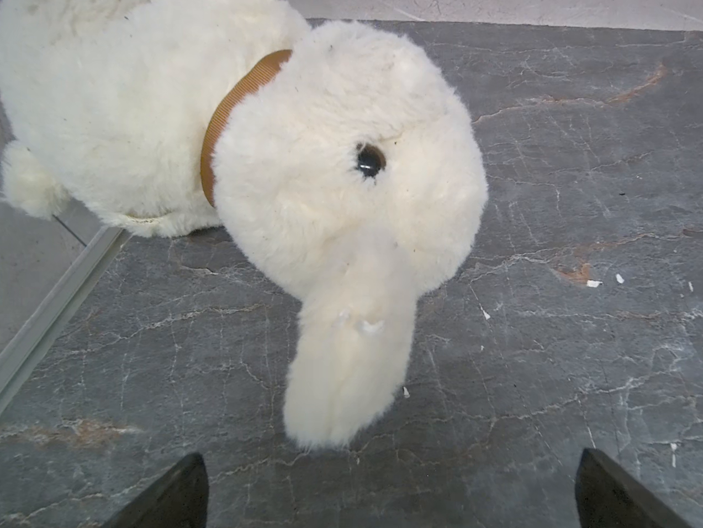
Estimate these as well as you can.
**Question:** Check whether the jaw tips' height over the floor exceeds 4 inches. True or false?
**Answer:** False.

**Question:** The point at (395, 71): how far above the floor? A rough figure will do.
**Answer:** 4 inches.

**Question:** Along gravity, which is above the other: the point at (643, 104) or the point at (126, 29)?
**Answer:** The point at (126, 29).

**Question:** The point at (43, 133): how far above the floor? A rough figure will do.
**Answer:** 3 inches.

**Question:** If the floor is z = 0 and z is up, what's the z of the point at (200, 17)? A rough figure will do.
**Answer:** 4 inches.

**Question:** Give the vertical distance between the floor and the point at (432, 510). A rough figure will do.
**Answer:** 0 inches.

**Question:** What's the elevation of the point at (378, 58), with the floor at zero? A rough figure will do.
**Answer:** 4 inches.

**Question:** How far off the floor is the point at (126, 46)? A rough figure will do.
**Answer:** 4 inches.

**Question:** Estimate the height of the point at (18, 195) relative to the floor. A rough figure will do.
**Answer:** 2 inches.

